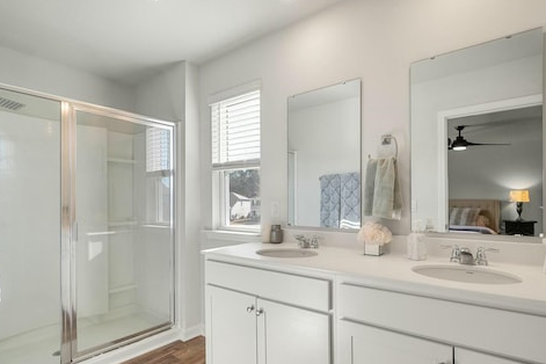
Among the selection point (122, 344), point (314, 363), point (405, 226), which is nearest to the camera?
point (314, 363)

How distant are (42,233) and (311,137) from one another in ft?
7.64

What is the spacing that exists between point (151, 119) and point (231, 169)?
2.69 feet

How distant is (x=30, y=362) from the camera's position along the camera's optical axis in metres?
2.18

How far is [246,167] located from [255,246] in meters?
0.74

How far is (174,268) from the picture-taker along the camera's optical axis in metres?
2.83

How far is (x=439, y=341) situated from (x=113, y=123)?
279 centimetres

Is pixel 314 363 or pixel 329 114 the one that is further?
pixel 329 114

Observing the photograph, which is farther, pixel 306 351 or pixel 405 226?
pixel 405 226

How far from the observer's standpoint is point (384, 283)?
1.16 metres

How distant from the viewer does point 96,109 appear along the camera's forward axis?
250 cm

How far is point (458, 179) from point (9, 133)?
3184mm

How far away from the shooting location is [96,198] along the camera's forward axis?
2.79 meters

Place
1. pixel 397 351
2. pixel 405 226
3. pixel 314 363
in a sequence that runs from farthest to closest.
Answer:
pixel 405 226, pixel 314 363, pixel 397 351

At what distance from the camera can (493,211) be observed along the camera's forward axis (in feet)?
4.57

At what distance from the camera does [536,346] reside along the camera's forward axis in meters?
0.83

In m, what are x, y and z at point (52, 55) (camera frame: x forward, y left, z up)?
(2.89, 1.87, 1.07)

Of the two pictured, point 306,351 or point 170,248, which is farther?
point 170,248

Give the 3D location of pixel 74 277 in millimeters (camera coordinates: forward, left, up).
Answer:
(2386, 1468, -725)

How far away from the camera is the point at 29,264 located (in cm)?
265

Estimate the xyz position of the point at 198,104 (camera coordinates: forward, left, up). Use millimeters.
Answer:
(2970, 668, 705)

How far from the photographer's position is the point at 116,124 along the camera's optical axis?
2.76 m

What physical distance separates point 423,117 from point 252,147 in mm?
1350
